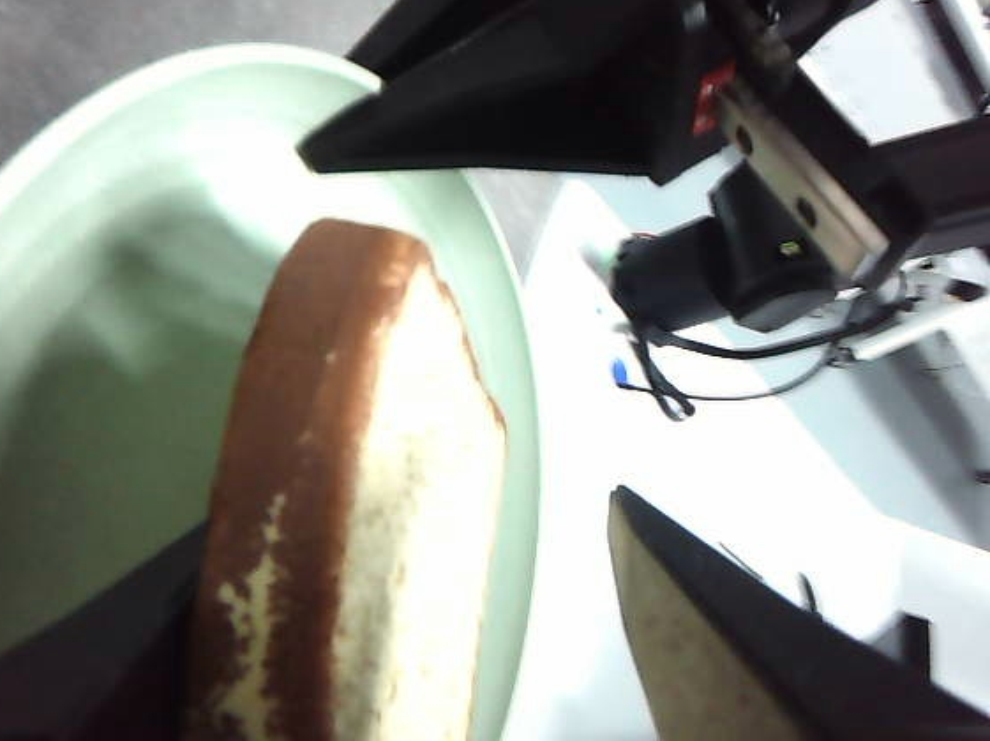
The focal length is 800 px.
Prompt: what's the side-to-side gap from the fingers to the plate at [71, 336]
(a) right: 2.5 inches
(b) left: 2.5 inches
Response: (b)

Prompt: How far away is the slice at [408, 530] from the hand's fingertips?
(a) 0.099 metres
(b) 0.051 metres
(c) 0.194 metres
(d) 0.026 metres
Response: (d)

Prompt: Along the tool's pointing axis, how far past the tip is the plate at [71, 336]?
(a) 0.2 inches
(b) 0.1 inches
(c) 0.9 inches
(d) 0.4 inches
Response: (c)

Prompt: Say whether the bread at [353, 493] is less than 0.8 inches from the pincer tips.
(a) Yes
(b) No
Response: (b)

